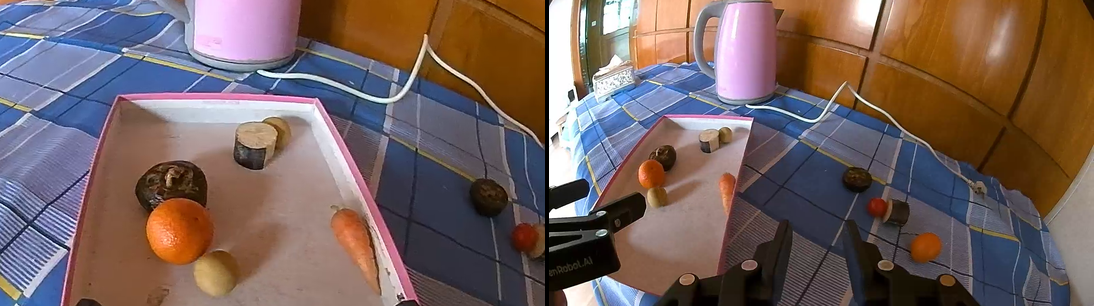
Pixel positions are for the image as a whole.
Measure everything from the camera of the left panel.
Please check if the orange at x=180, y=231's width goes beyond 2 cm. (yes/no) Yes
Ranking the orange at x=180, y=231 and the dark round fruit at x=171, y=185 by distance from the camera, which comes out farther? dark round fruit
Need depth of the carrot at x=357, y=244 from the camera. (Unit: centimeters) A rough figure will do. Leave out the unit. 22
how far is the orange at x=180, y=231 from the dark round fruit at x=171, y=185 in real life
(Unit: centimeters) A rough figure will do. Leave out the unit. 5
